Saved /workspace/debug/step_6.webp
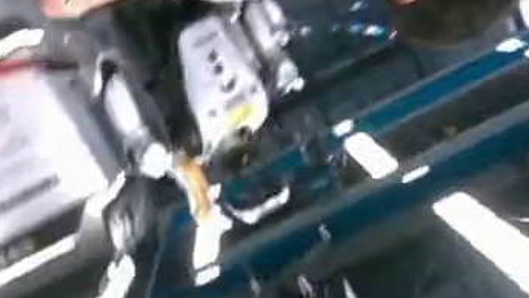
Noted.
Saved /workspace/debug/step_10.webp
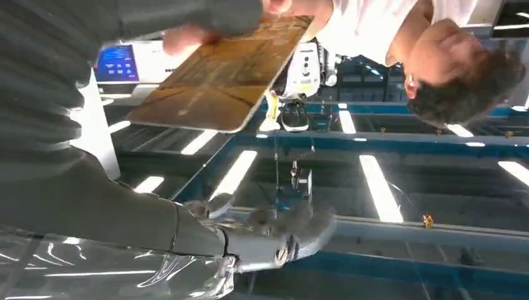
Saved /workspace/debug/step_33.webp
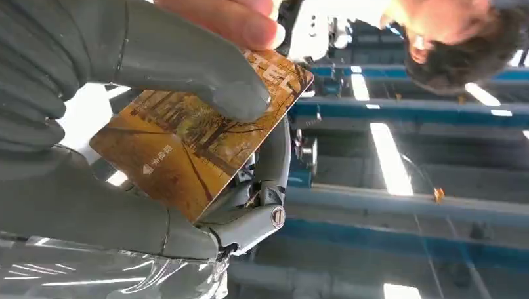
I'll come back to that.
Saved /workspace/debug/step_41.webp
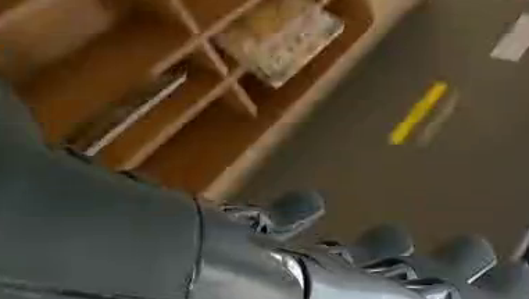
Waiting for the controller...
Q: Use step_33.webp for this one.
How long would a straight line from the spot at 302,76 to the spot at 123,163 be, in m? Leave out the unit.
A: 0.09
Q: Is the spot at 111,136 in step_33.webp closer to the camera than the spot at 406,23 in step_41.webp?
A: Yep
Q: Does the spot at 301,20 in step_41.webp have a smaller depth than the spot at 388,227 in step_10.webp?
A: Yep
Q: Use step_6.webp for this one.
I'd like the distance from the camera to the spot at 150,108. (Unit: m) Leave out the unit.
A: 2.05
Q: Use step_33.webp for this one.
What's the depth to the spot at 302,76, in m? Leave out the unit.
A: 0.13
